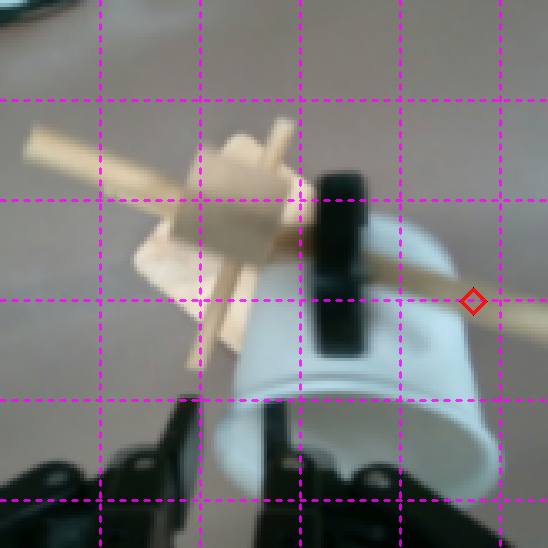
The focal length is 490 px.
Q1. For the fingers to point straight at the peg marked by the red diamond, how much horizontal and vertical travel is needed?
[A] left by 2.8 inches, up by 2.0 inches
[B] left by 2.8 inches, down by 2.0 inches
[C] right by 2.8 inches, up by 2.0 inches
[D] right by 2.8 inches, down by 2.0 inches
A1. [C] right by 2.8 inches, up by 2.0 inches

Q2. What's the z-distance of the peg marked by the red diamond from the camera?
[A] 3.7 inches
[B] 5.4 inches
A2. [B] 5.4 inches

